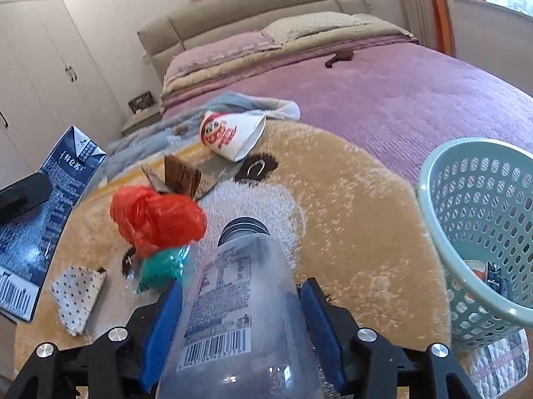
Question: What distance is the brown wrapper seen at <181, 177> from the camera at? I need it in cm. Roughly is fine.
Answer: 31 cm.

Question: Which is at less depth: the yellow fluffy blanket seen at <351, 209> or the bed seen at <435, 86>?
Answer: The yellow fluffy blanket.

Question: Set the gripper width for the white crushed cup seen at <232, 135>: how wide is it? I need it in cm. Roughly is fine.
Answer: 8 cm.

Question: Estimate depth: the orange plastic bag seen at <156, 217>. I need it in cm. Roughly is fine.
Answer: 24 cm.

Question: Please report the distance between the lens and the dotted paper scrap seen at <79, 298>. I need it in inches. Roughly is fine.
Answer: 10 in.

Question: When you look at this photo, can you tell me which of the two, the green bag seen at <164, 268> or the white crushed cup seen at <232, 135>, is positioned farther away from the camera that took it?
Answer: The white crushed cup.

